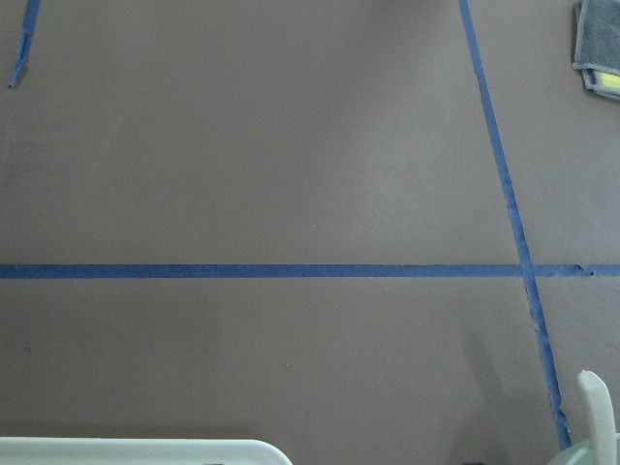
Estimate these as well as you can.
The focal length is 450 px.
Camera distance of pixel 140,215?
32.3 cm
Camera distance of pixel 171,194?
33.2 cm
Camera distance of pixel 379,119?
38.8 cm
Camera distance of pixel 601,192?
40.2 cm
Camera distance of pixel 101,151?
33.5 cm
Camera distance of pixel 212,283?
31.5 cm
From this vantage point, how far off is pixel 106,199?
32.3 cm
